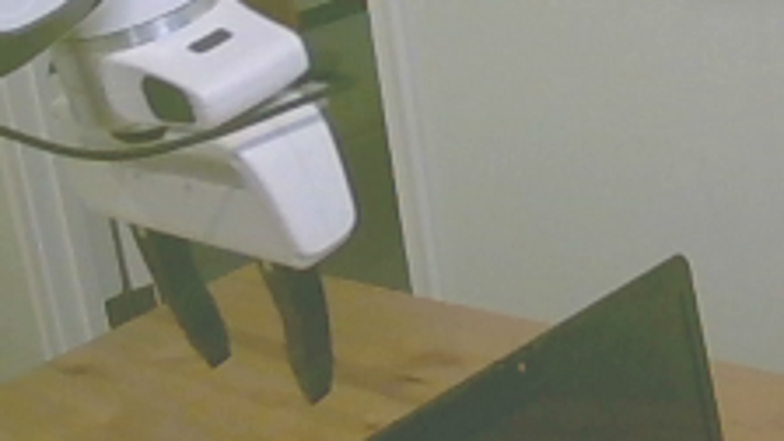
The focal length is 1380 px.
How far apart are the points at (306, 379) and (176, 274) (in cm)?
9.9
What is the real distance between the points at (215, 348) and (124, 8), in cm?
23.2
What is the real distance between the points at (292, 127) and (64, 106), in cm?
16.8
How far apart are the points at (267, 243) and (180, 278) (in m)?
0.12
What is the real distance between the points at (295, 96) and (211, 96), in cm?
4.6
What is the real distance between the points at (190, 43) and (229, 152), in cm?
5.4
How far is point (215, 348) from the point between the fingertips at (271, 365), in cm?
4.1
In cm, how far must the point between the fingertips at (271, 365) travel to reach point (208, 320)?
4.7
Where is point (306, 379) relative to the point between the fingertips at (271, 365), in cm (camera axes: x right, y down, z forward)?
2.4, -0.1, -4.4
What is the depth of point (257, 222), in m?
0.65
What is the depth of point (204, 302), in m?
0.76
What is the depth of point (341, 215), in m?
0.64
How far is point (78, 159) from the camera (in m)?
0.75
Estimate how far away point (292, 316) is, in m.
0.69
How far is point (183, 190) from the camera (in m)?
0.69
